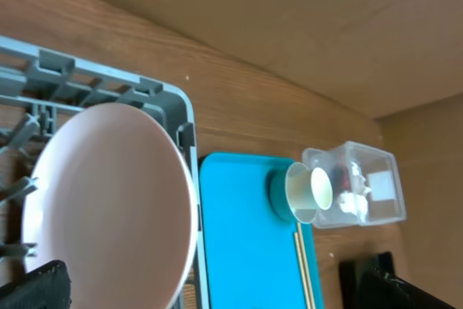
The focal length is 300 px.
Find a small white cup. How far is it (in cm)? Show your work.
Location: (309, 183)
Endpoints: (309, 170), (309, 209)
Span in the image = 209 - 170 = 39 px
Physical span: about 6.9 cm
Distance = focal length * physical span / span in the image = 300 * 6.9 / 39 = 53.1 cm
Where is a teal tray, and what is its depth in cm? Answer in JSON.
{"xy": [253, 267], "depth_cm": 52.4}
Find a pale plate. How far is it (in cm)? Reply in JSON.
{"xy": [111, 211], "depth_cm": 24.6}
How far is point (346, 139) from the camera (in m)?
0.91
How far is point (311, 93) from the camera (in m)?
0.81
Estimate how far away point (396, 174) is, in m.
0.86
